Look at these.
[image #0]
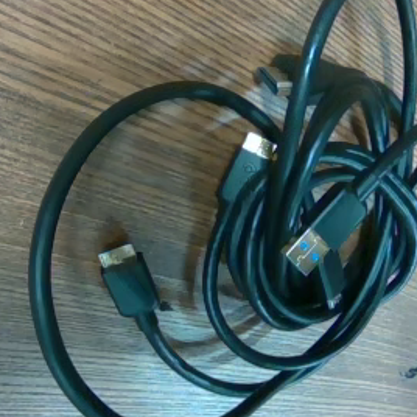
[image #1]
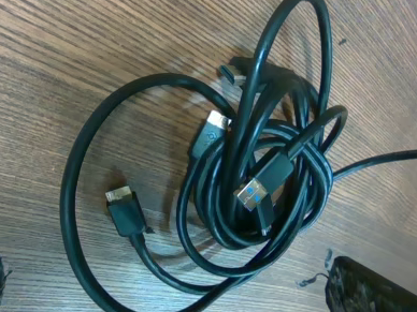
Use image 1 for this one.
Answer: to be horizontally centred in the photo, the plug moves right.
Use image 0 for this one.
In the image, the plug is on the left.
